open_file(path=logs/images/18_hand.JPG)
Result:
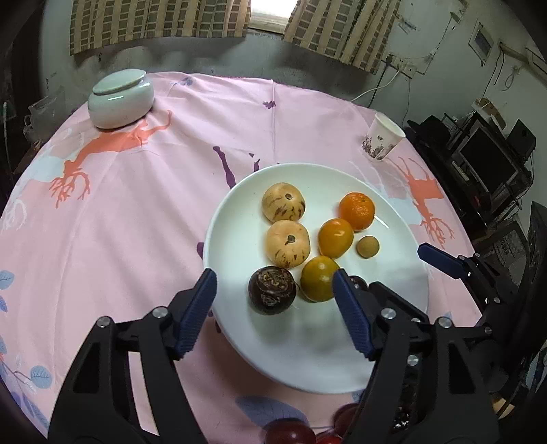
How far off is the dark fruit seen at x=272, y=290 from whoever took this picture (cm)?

The dark fruit seen at x=272, y=290 sits about 16 cm away.

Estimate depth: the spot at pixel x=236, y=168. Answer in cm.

Close to 26 cm.

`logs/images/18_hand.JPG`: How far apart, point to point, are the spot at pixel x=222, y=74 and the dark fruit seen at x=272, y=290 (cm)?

That's roughly 101 cm.

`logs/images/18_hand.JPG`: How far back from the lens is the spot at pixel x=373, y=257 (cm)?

Roughly 23 cm from the viewpoint.

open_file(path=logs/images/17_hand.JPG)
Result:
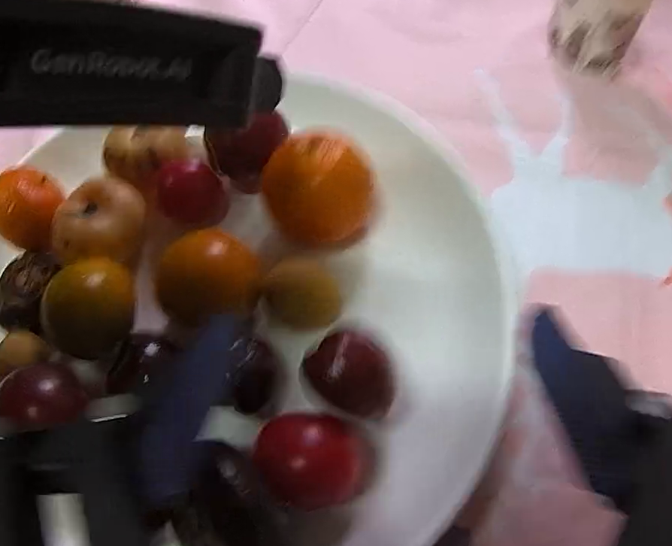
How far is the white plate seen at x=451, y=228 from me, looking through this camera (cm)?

Its depth is about 17 cm.

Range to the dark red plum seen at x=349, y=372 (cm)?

Depth: 13 cm.

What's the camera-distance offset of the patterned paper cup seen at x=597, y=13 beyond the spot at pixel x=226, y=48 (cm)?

About 13 cm further away.

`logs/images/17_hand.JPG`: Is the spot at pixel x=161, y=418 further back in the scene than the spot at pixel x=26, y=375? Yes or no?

No

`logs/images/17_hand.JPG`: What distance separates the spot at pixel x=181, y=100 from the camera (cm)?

Looks like 8 cm.

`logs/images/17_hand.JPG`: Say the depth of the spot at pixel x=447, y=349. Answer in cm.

I'd say 16 cm.

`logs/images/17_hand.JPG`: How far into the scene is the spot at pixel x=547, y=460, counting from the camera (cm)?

I'd say 14 cm.

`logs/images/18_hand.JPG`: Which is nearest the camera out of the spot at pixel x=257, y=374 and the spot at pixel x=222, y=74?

The spot at pixel x=257, y=374, I think.

